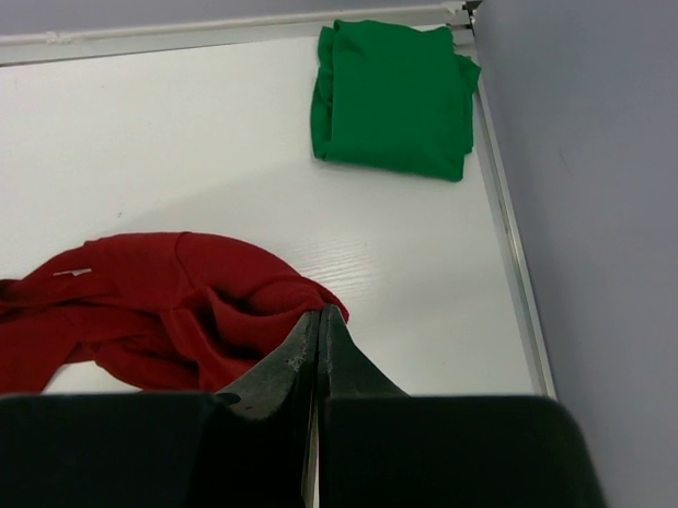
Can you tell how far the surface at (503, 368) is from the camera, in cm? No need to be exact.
54cm
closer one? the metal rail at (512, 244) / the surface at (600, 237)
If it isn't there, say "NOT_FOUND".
the surface at (600, 237)
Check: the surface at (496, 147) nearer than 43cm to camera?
no
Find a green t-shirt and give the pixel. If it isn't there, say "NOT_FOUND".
(391, 96)
